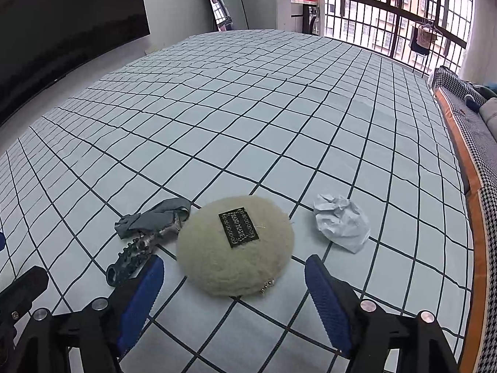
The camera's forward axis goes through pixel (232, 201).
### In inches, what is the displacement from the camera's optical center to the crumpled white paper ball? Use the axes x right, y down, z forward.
[3.0, 0.6, 5.8]

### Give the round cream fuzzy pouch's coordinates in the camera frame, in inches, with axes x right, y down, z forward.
[0.0, 0.8, 4.7]

